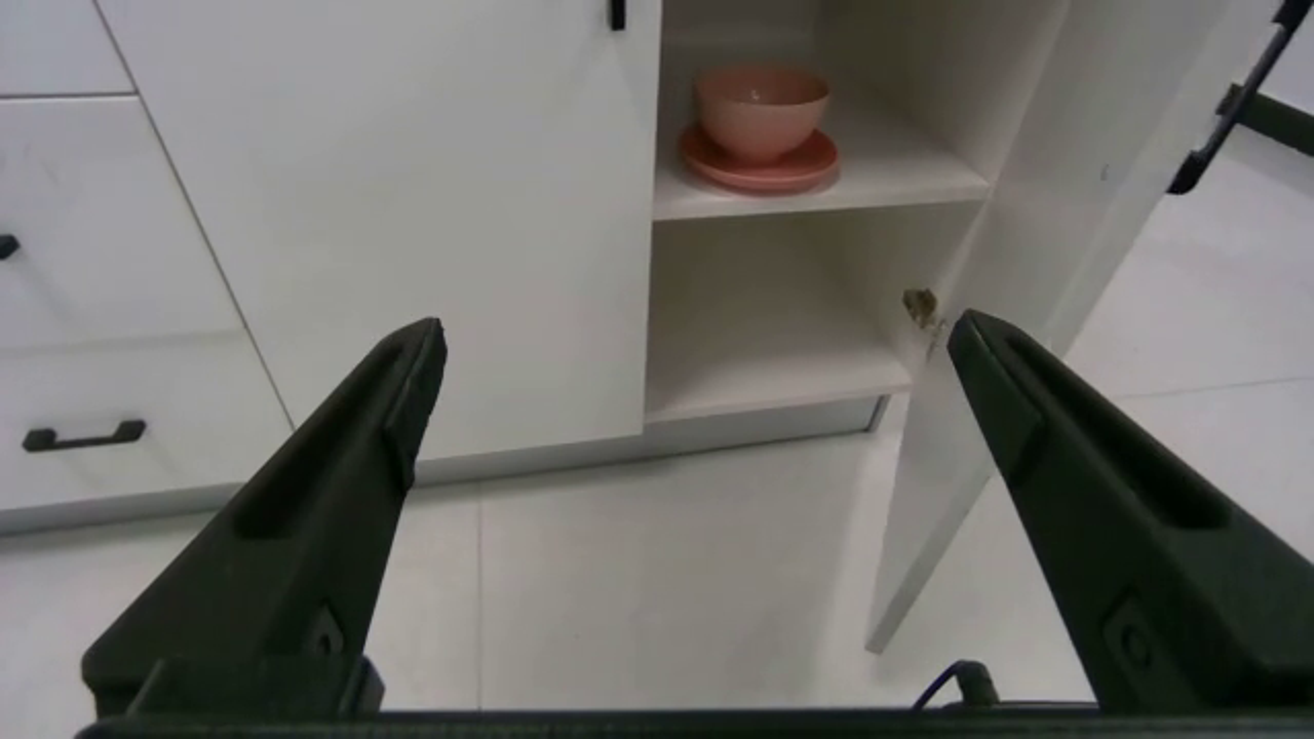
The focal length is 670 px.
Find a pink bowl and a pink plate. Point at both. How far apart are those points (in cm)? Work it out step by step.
Pink bowl: pixel (750, 113), depth ≈ 66.9 cm
Pink plate: pixel (805, 167), depth ≈ 70.1 cm
Difference across the image ≈ 7.6 cm
Depth difference = 70.1 − 66.9 = 3.2 cm
Straight-line distance = √(difference across the image² + depth difference²) = √(7.6² + 3.2²) = 8.2 cm
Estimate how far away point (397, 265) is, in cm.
62.5
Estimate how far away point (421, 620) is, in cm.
75.1
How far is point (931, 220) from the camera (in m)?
0.819
